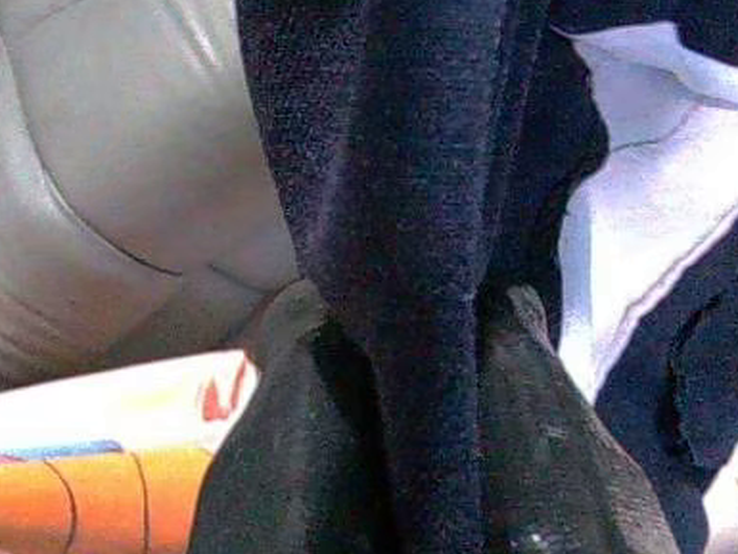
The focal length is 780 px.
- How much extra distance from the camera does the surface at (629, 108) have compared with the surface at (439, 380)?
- Approx. 0.073 m.
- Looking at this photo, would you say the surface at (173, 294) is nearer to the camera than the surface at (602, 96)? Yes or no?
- No.
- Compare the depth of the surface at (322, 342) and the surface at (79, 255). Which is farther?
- The surface at (79, 255).
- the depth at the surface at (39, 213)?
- Approx. 0.576 m.
